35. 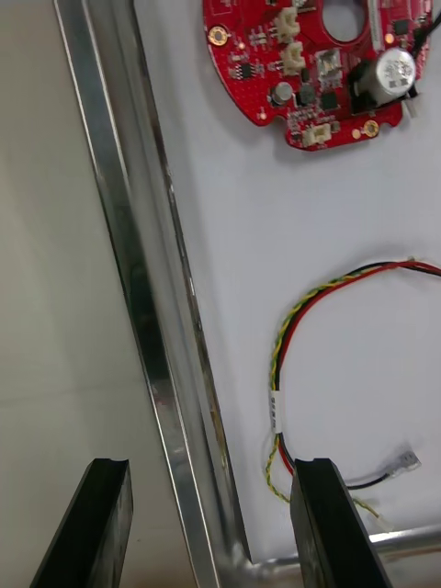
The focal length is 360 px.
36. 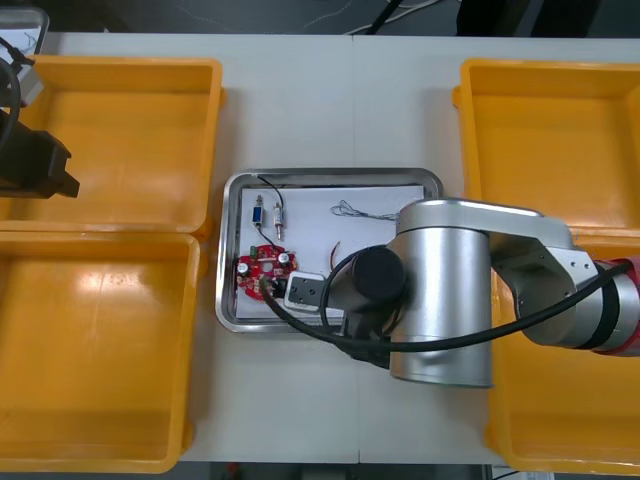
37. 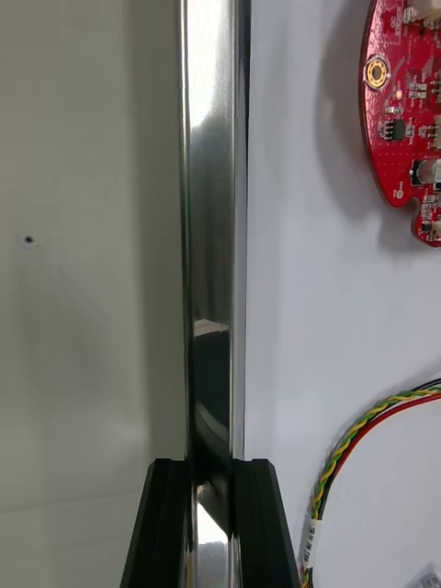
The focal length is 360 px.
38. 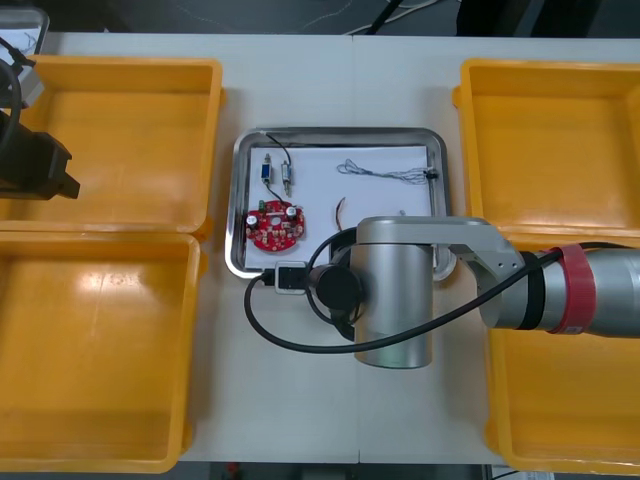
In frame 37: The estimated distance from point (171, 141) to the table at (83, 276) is 4.3 cm.
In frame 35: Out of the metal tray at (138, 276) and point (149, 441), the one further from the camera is point (149, 441).
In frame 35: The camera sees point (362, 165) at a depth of 15.3 cm.
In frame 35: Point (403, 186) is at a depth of 15.6 cm.
